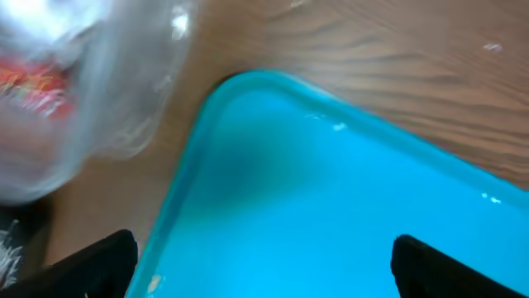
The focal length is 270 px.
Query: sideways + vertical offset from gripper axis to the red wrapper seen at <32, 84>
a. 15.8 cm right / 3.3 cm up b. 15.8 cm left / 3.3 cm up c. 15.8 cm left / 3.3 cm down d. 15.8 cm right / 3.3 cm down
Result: b.
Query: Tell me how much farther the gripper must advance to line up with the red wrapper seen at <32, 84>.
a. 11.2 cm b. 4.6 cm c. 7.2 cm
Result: a.
